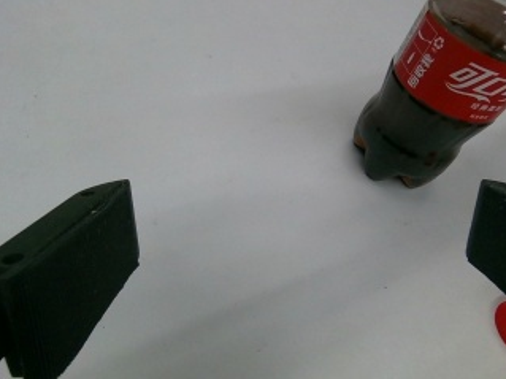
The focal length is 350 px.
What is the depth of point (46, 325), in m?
0.060
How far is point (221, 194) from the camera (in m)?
0.192
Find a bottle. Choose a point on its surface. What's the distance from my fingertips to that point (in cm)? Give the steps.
Where the fingertips would meet: at (308, 211), depth ≈ 11.4 cm
Bottle: at (483, 43), depth ≈ 13.9 cm
Forward = object depth - fingertip depth = 13.9 - 11.4 = 2.5 cm
Right of the fingertips ≈ 7.3 cm
Down from the fingertips ≈ -6.7 cm
Distance = sqrt(forward^2 + right^2 + down^2) = sqrt(2.5^2 + 7.3^2 + (-6.7)^2) = 10.2 cm
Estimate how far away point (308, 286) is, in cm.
17.4
